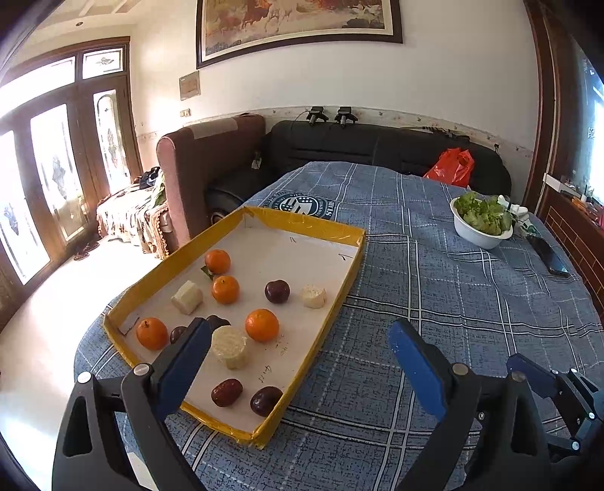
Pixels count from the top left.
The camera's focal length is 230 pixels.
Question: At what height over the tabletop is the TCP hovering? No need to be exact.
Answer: 11 cm.

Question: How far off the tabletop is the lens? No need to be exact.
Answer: 22 cm.

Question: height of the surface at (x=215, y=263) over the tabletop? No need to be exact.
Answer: 2 cm.

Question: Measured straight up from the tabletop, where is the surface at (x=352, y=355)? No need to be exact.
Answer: 0 cm.

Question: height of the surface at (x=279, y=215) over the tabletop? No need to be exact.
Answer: 3 cm.

